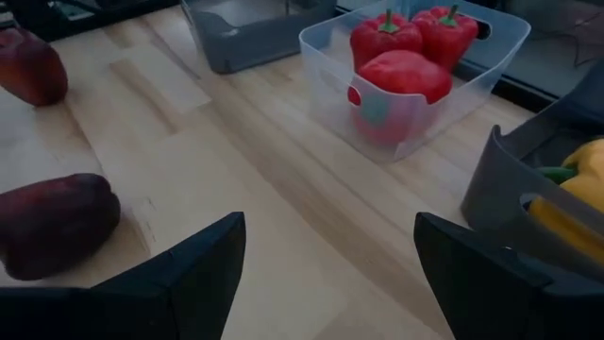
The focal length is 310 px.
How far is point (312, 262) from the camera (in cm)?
22.7
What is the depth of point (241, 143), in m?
0.312
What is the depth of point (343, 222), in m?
0.249
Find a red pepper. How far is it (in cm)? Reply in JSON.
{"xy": [384, 33], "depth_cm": 30.4}
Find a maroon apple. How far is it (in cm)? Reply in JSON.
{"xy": [32, 70], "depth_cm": 32.2}
